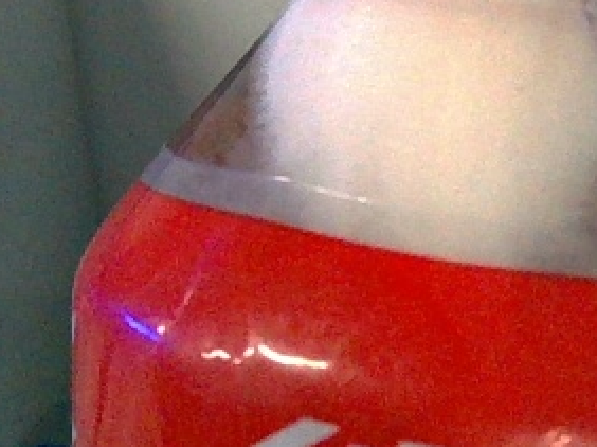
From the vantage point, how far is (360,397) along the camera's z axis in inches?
2.43

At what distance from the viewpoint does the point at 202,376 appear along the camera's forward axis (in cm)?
6.3

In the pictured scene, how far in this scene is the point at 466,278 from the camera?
0.218ft

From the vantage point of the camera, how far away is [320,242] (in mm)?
67

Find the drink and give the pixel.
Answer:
(447, 297)

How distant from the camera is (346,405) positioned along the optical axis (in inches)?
2.43

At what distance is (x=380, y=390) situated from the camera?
0.203 feet
